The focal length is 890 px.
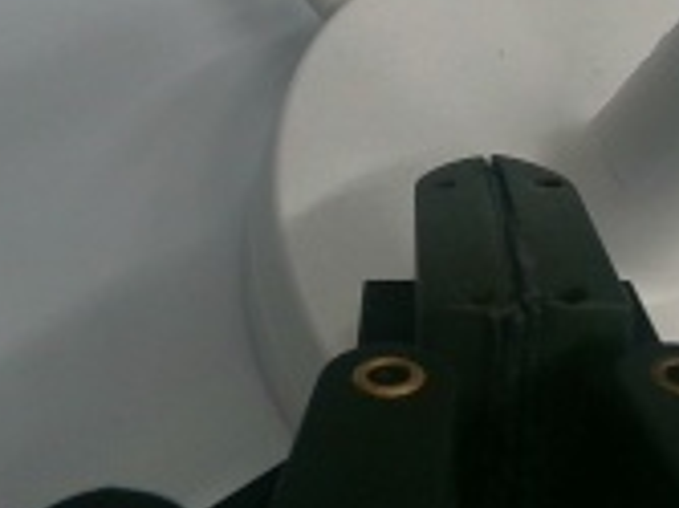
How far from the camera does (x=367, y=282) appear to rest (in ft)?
0.33

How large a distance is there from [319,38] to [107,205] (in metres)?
0.04

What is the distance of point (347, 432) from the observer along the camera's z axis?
0.07m

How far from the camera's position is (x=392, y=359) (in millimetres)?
74

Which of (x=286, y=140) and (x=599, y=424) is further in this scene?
(x=286, y=140)

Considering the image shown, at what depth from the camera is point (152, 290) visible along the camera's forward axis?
0.14 m

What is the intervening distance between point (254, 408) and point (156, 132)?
0.05 meters

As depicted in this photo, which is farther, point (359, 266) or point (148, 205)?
point (148, 205)

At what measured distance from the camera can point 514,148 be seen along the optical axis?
124 mm

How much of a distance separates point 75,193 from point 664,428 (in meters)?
0.10

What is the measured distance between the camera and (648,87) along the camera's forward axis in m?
0.10

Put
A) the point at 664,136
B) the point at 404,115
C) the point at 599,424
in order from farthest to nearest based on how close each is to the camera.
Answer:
the point at 404,115, the point at 664,136, the point at 599,424

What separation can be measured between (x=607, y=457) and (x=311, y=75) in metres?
0.07

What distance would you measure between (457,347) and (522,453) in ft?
0.04

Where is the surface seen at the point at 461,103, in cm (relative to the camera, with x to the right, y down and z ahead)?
(1.8, -2.2, 12.6)

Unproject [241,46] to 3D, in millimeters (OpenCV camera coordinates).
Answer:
(-17, -37, 158)

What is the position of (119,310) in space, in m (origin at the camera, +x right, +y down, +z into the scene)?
(-0.032, 0.008, 0.134)

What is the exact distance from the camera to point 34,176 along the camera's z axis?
13.9 cm

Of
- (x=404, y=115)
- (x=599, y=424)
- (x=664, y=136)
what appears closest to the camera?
(x=599, y=424)

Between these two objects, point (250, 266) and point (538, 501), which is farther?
point (250, 266)

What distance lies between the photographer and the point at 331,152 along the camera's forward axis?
11.9cm

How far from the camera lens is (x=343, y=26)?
0.13 metres
